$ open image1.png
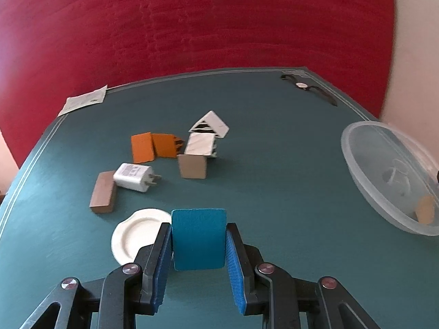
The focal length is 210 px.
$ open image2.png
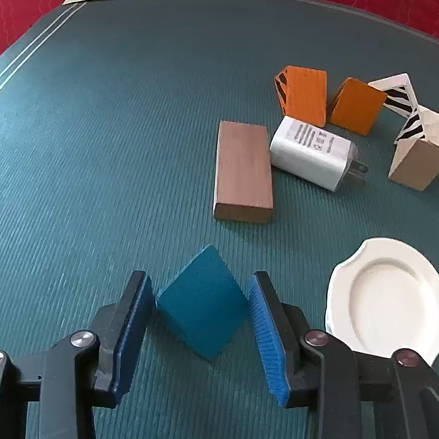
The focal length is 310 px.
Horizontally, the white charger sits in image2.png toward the right.
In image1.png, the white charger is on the left.
